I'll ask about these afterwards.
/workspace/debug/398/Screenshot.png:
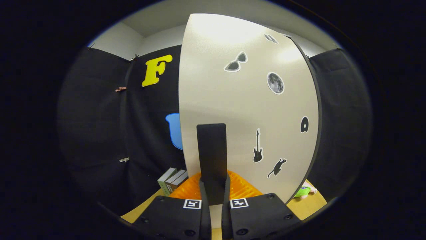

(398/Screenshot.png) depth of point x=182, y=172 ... 50 cm
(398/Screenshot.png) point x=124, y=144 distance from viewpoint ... 73 cm
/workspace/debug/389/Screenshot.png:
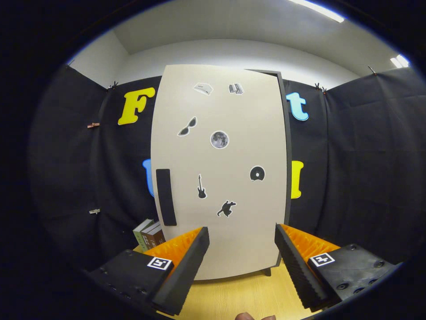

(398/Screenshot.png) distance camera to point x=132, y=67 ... 74 cm
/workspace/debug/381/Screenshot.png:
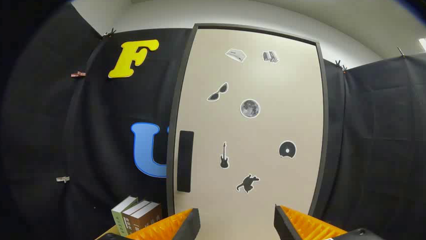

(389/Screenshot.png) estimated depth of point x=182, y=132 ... 33 cm
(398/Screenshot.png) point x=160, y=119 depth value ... 74 cm
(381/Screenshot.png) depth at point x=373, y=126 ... 66 cm
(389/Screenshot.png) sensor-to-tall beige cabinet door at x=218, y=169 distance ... 34 cm
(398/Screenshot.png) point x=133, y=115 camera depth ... 74 cm
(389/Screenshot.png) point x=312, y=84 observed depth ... 93 cm
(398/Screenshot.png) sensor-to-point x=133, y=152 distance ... 73 cm
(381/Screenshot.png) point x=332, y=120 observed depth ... 93 cm
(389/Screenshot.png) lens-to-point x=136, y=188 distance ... 88 cm
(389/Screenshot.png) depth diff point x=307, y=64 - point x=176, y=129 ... 62 cm
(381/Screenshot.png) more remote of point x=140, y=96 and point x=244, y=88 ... point x=140, y=96
